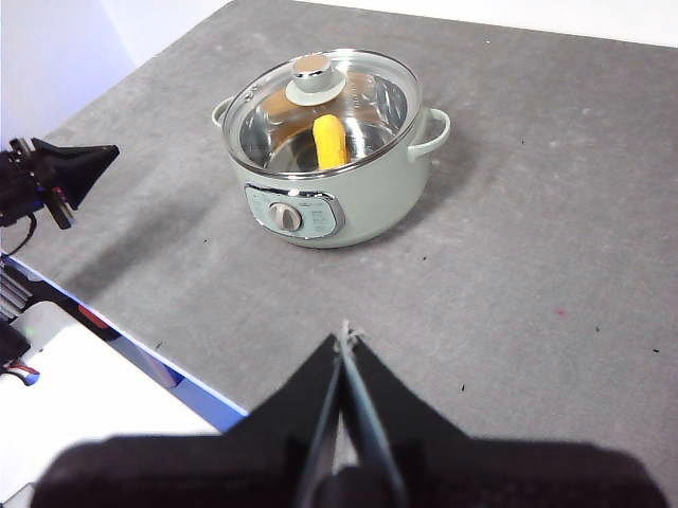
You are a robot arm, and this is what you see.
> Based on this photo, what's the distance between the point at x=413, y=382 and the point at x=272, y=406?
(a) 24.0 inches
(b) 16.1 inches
(b) 16.1 inches
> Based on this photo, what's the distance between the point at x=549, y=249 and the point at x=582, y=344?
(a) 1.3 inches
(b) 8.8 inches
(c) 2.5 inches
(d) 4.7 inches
(d) 4.7 inches
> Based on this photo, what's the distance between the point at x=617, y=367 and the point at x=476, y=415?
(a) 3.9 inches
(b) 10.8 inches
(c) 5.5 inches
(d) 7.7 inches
(c) 5.5 inches
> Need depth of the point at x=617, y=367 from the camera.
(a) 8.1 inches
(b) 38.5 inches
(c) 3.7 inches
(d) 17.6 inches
(d) 17.6 inches
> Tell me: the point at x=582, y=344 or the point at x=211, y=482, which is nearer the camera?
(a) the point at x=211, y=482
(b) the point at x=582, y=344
(a) the point at x=211, y=482
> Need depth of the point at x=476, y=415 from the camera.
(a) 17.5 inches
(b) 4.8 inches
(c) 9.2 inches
(a) 17.5 inches
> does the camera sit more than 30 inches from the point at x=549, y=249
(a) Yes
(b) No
(b) No
